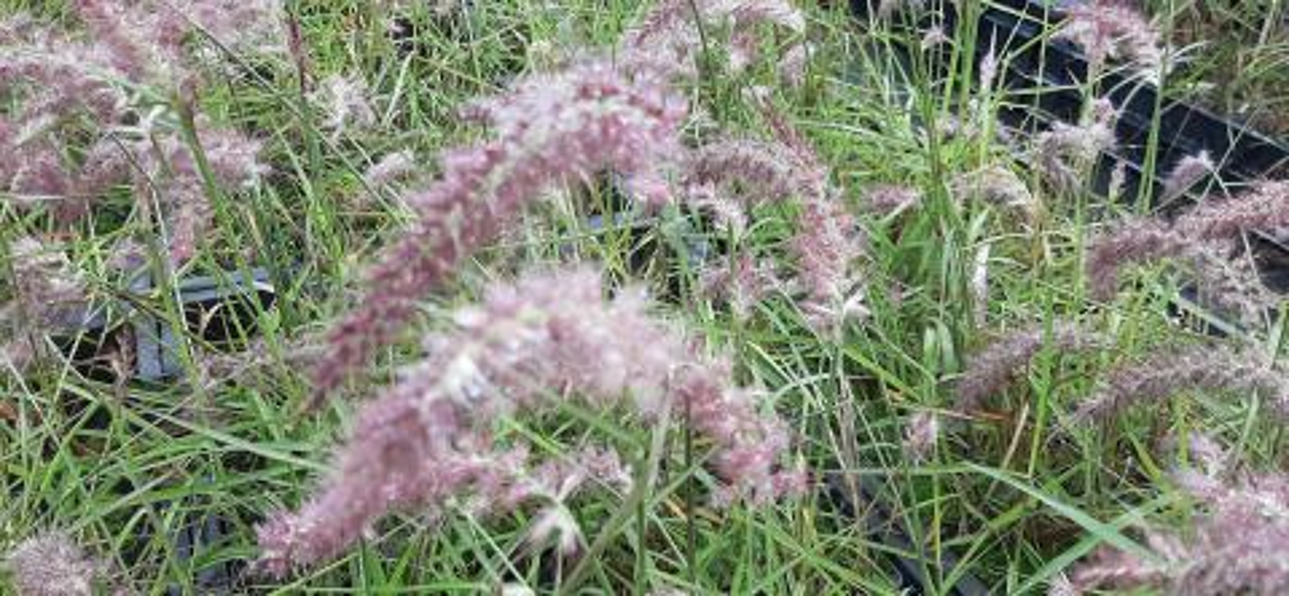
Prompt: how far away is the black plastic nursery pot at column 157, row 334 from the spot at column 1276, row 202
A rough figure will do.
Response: roughly 52 cm

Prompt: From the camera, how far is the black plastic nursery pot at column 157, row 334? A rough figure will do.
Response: roughly 100 cm

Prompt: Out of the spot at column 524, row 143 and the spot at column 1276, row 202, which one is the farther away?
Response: the spot at column 1276, row 202

